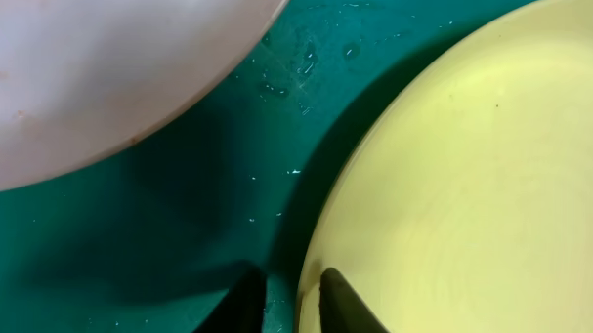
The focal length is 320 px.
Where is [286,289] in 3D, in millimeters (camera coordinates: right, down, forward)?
(-3, 41, 105)

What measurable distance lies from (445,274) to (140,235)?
10.1 centimetres

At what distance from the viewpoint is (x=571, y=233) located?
4.68 inches

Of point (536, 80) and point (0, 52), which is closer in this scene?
point (0, 52)

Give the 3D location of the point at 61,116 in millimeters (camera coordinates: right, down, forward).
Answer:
(-61, -13, 81)

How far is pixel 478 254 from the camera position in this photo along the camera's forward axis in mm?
111

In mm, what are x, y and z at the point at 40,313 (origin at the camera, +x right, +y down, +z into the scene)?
(-75, 43, 90)

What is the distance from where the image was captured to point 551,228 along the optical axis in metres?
0.117

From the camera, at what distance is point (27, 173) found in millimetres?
79

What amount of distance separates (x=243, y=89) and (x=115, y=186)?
0.046 metres

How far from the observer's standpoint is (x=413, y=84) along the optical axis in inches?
3.88

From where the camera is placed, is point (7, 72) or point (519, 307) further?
point (519, 307)

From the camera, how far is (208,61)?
83 millimetres

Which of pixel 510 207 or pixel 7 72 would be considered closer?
pixel 7 72

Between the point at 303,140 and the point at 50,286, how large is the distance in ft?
0.280

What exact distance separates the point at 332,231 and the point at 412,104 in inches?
1.83

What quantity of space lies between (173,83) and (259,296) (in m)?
0.062

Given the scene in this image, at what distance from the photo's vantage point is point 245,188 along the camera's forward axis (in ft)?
0.319

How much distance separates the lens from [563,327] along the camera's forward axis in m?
0.123

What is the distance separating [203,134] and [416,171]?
0.067 meters

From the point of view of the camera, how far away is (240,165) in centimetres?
9.6
